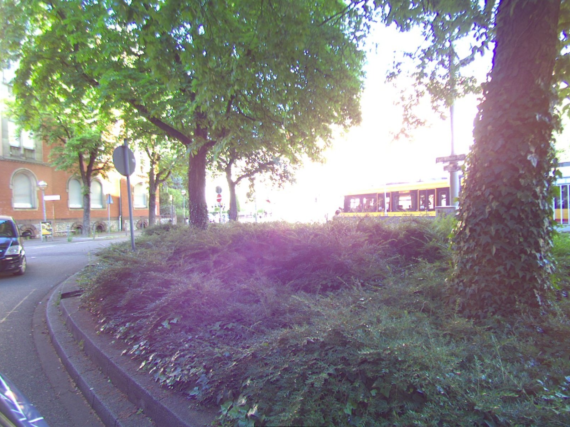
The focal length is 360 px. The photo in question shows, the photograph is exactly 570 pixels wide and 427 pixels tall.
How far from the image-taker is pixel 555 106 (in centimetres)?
298

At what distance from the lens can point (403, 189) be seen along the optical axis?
2699 cm

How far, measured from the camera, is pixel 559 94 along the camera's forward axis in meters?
2.99

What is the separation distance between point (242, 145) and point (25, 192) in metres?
20.5

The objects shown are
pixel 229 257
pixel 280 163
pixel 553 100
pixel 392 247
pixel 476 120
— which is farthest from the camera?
pixel 280 163

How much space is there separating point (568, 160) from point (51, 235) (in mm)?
26404

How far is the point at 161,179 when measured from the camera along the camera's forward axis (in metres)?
34.2

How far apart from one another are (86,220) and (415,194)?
2396cm

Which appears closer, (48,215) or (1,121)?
(1,121)

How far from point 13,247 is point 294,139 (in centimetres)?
1153

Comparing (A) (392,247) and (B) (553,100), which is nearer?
(B) (553,100)

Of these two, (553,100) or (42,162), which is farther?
(42,162)

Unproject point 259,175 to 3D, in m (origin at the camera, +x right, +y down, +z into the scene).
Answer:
(-1.68, -2.48, 24.12)

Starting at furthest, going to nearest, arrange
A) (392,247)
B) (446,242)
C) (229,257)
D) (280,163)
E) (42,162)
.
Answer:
(42,162) > (280,163) > (392,247) > (446,242) > (229,257)

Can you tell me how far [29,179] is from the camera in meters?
25.0

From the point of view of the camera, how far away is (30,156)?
82.2ft

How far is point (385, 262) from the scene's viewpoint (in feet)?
16.7

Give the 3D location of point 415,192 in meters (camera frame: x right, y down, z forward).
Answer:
(9.60, -1.51, 25.94)

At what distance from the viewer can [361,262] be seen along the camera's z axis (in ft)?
16.5

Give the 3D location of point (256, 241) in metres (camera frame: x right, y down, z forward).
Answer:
(-0.46, 0.44, 5.73)

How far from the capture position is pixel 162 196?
42979mm

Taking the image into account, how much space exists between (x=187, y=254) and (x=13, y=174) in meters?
24.9

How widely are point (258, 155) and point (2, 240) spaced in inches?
536
